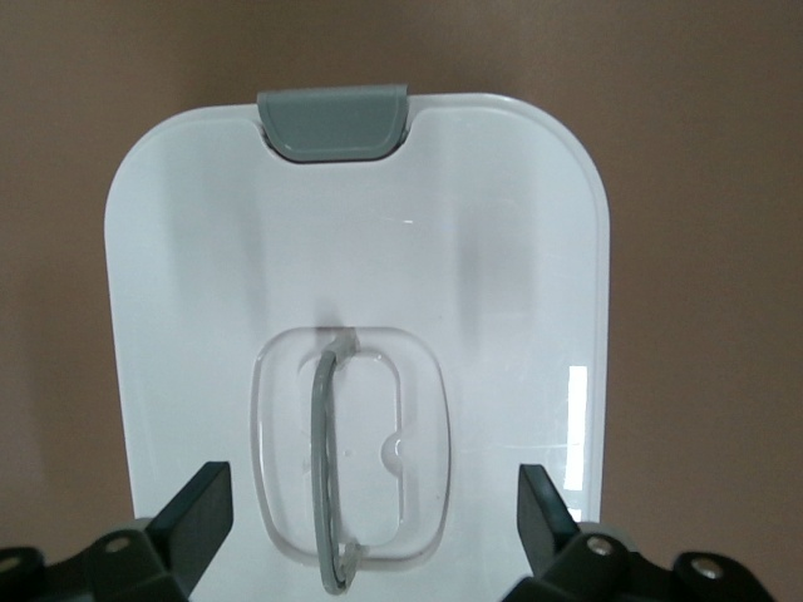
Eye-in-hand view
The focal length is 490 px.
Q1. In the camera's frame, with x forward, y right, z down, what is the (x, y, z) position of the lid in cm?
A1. (22.5, -1.7, 0.9)

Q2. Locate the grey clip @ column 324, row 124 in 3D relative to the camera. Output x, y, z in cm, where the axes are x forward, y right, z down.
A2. (20.4, -3.4, -7.6)

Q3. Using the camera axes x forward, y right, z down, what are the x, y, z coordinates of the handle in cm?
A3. (21.7, -3.0, 11.8)

